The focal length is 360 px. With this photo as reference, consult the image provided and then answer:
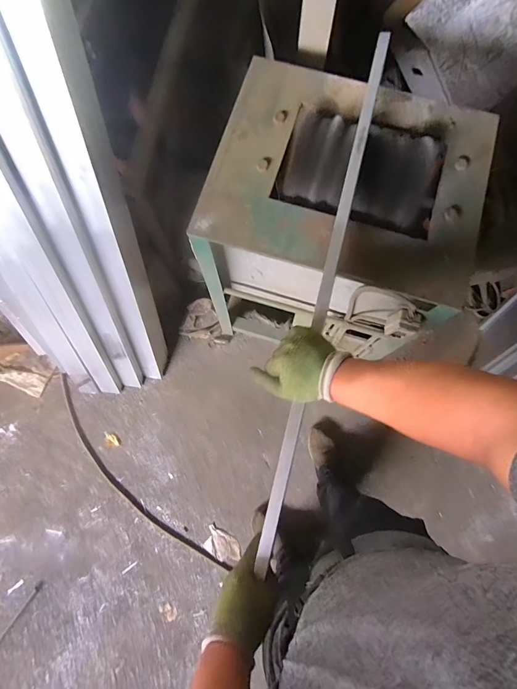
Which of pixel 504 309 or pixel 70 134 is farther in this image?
pixel 504 309

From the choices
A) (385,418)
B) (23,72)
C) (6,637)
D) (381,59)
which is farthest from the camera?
(6,637)

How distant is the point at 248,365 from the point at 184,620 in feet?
3.004

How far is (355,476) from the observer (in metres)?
1.321

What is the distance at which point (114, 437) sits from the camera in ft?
4.395

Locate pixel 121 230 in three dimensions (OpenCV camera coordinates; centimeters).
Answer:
(-34.1, -28.3, 89.0)

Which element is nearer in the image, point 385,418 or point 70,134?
point 385,418

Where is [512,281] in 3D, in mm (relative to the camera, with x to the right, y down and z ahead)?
(973, -239, 1368)

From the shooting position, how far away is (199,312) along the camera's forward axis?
1.392 m

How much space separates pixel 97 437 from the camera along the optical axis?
4.396 ft

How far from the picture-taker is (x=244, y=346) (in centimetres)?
143.3

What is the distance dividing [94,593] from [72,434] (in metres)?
0.550

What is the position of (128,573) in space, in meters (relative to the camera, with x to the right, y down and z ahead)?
(-0.452, 0.798, 1.247)

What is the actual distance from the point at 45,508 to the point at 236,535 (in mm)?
691

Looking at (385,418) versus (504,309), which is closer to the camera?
(385,418)

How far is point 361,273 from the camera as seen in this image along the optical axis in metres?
0.737

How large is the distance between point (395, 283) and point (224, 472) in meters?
0.946

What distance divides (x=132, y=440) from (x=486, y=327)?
141.4 cm

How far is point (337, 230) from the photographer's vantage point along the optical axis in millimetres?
635

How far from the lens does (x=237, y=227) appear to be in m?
0.752

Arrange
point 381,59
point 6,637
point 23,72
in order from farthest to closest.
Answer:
point 6,637 → point 381,59 → point 23,72

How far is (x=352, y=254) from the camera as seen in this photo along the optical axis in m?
0.738

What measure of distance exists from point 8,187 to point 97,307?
0.386m
